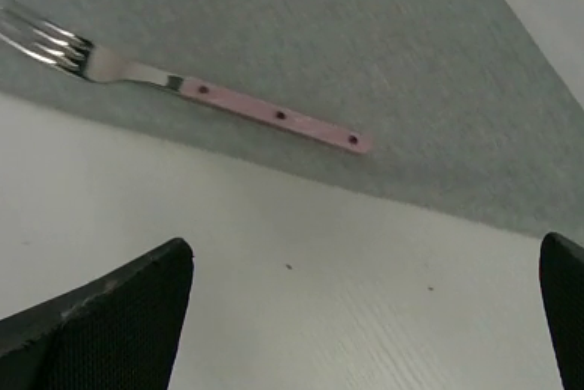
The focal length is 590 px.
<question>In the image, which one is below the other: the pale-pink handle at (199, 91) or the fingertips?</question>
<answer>the fingertips</answer>
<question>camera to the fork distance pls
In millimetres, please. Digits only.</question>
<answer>333</answer>
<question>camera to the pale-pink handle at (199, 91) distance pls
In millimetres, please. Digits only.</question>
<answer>350</answer>
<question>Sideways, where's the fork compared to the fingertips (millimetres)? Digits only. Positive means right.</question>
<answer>-194</answer>
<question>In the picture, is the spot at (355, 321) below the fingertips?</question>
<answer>yes</answer>
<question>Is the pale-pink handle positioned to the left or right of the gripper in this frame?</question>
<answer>left</answer>
